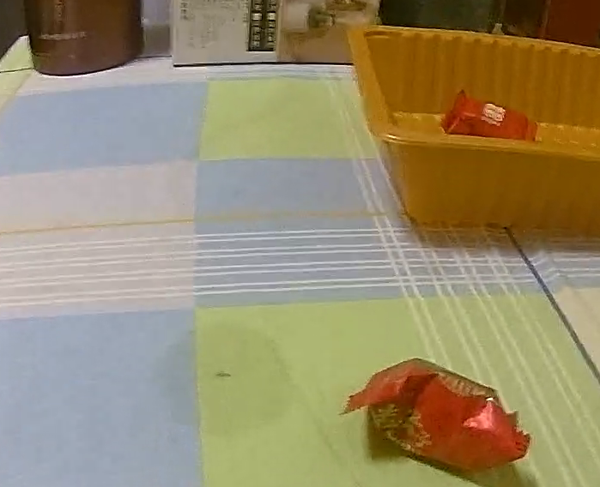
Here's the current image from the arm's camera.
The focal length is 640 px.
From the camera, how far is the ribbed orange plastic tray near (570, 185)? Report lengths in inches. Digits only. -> 13.0
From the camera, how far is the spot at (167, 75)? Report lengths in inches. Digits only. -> 21.4
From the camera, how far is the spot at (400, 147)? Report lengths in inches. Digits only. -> 12.6
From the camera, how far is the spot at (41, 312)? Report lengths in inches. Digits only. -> 11.4
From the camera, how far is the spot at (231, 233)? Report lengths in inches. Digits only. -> 13.6
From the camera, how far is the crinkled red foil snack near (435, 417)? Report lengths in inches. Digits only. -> 8.4
